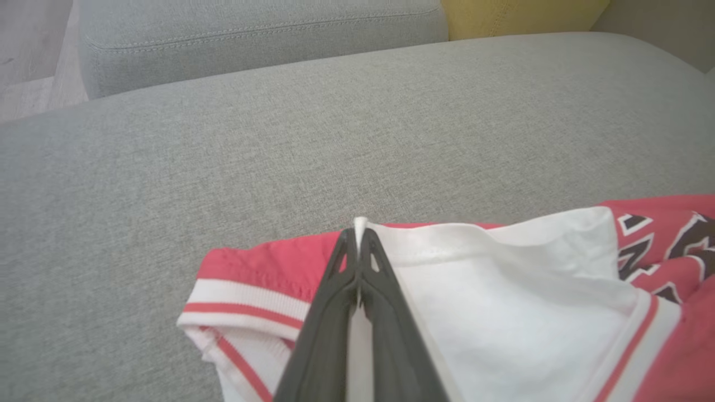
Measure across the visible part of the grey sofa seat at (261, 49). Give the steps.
Real size ~ 39.2 cm
Endpoints: (79, 49), (380, 49)
Size in the image = 380 - 79 = 301 px
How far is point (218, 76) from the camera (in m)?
0.226
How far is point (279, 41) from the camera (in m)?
0.356
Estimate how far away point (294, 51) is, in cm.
36.8
